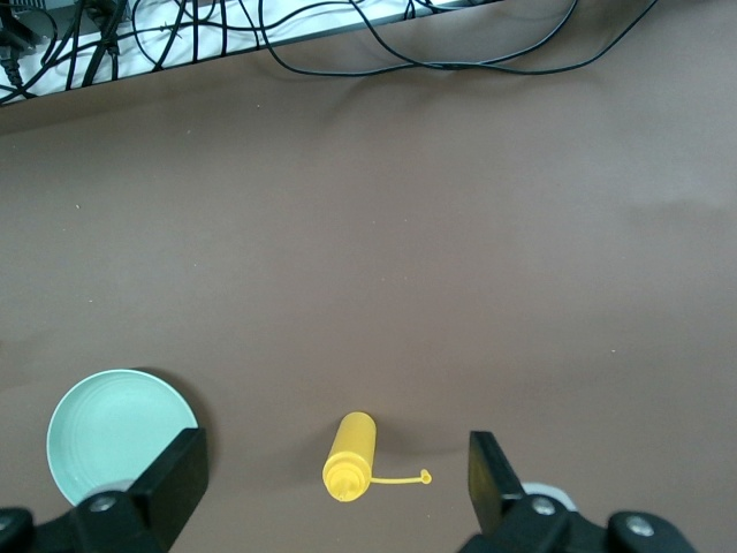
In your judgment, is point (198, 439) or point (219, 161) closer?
point (198, 439)

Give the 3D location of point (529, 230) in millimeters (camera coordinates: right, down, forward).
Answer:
(199, -60, 562)

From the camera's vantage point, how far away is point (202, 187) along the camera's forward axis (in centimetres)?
57.7

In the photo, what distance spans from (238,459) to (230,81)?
492 millimetres

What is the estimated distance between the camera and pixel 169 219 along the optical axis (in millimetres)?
578

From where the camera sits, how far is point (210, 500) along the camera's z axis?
22.82 inches

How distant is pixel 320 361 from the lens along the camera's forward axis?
1.879ft

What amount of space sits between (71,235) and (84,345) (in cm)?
14.6

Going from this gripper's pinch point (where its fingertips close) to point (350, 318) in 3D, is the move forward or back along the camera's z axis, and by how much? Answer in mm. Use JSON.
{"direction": "forward", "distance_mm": 407}

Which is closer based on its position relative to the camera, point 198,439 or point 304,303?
point 198,439

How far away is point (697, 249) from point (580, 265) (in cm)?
14.7

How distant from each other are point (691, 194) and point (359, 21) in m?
0.47

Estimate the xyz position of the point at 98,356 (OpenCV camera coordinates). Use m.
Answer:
(-0.360, 0.103, 0.583)

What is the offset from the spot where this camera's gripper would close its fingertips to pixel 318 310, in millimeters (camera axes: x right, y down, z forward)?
(-57, -19, 408)

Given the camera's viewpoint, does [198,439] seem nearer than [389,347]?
Yes

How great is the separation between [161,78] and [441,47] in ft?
1.20

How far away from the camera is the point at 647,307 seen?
0.56m

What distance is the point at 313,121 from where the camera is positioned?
1.877ft

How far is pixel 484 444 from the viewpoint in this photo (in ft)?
0.44

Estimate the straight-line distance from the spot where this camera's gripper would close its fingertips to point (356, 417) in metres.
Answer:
0.40

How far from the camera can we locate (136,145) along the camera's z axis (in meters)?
0.58

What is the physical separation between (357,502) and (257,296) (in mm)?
296

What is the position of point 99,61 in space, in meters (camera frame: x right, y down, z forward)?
(-0.354, -0.282, 0.574)

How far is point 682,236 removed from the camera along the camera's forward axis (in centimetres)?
55.6

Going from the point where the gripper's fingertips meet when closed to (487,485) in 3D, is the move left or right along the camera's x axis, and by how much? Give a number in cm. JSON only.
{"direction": "right", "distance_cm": 4.3}
